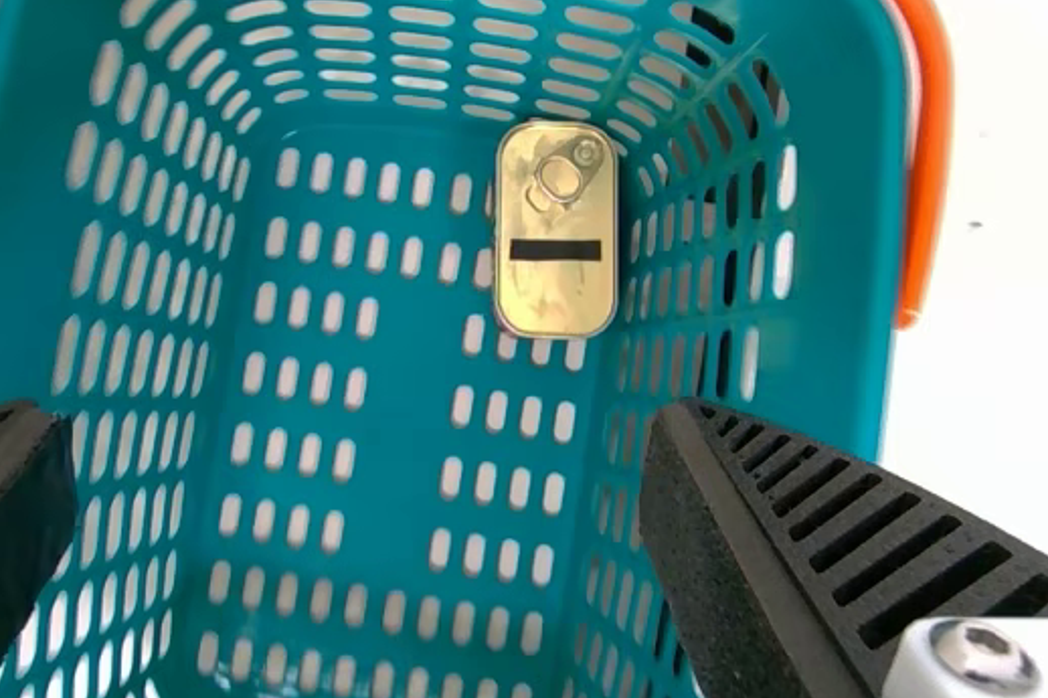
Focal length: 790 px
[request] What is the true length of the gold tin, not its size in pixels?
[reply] 3.7 inches.
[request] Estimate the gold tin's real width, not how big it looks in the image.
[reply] 2.1 inches.
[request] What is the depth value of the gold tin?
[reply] 13.7 inches.
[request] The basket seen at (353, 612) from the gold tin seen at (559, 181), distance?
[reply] 8.4 inches.
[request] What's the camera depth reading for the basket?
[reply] 14.1 inches.
